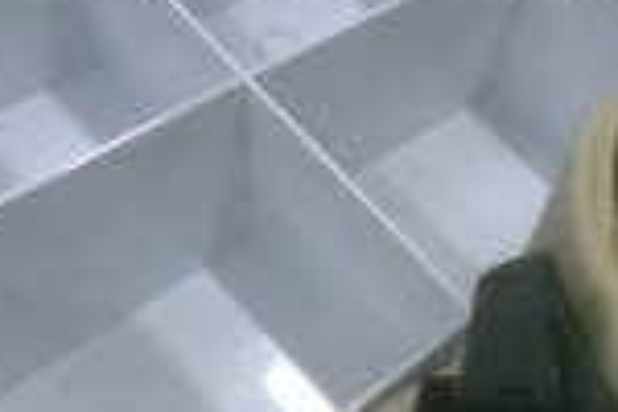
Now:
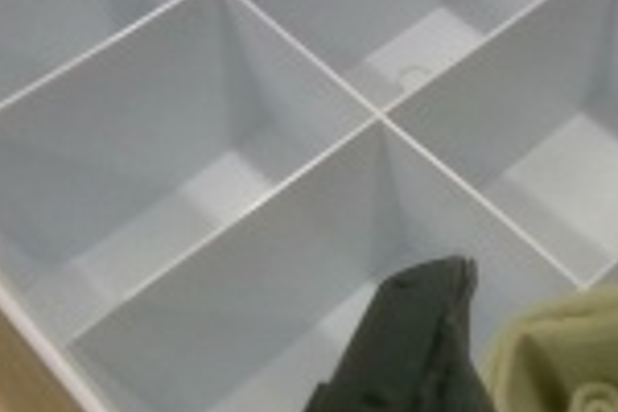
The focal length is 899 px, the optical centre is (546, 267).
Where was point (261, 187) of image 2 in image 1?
[83, 142]
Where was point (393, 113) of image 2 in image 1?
[261, 77]
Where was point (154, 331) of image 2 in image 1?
out of view
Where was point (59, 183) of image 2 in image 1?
out of view
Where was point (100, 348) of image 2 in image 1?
out of view
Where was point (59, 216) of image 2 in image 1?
out of view
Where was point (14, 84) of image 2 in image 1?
out of view
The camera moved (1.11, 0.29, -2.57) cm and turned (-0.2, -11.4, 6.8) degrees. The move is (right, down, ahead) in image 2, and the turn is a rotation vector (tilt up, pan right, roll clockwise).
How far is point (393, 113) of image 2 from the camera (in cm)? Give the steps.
In image 1: (261, 77)
Lens distortion: small
Corrected for the turn = (261, 77) rotated by (0.2, 11.4, -6.8) degrees = (429, 105)
Shift in x = 429 - 393 = 36 px
Pixels from centre = 429 - 546 = -117 px
Depth = (focal length * move right - pixels from centre * move ahead) / shift = (899 * 1.11 - (-117) * (-2.57)) / 36 = (997.89 - 300.69) / 36 = 697.2 / 36 = 19.4 cm
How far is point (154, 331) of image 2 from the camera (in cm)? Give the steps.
In image 1: out of view, so can't triangulate
Depth ≈ 18.3 cm
